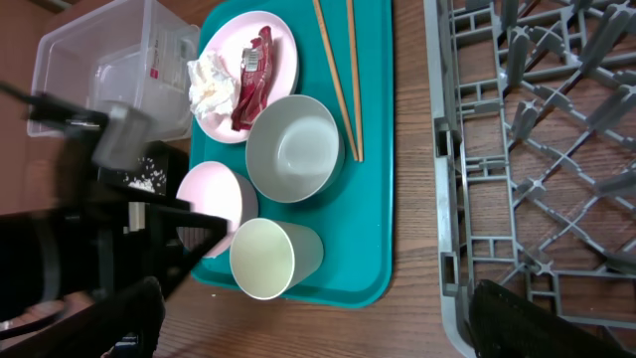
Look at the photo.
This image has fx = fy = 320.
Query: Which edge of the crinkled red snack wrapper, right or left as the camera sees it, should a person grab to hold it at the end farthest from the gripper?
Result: left
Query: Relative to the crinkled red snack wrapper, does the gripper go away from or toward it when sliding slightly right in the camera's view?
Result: away from
